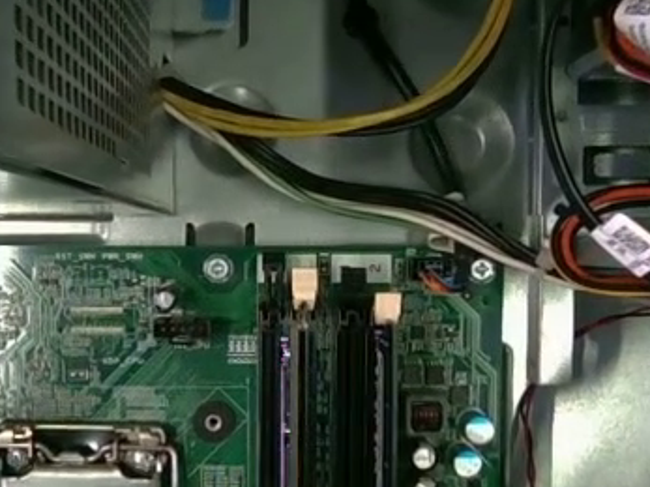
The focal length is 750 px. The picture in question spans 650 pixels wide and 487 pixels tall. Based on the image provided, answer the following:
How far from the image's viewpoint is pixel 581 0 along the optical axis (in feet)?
0.67

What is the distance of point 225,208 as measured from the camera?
0.703ft

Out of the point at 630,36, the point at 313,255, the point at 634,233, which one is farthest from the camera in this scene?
the point at 313,255

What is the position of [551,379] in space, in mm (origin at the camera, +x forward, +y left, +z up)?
(216, -64, -39)

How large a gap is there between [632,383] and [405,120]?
4.36 inches

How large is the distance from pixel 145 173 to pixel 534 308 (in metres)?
0.12

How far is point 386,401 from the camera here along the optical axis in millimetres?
196

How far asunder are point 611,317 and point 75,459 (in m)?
0.16

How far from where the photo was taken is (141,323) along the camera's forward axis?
20.3cm

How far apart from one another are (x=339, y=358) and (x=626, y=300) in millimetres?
89

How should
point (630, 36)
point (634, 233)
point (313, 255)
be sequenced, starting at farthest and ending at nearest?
1. point (313, 255)
2. point (630, 36)
3. point (634, 233)

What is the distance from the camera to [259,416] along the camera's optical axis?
0.20 meters

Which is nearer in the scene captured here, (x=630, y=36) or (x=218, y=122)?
(x=630, y=36)

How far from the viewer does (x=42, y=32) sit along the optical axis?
0.304ft

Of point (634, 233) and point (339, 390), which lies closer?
point (634, 233)

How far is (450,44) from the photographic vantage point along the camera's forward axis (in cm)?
21.9

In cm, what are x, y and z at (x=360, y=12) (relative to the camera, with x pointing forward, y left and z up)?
(21.7, -1.0, 6.6)

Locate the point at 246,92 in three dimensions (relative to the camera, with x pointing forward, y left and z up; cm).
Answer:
(21.6, 2.3, 4.3)

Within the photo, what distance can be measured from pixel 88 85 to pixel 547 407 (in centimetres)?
16.5

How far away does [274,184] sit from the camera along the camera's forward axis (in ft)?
0.66

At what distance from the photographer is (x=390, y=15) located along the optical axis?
21.8 cm

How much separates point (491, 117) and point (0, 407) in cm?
16.3

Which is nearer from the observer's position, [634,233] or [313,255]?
[634,233]
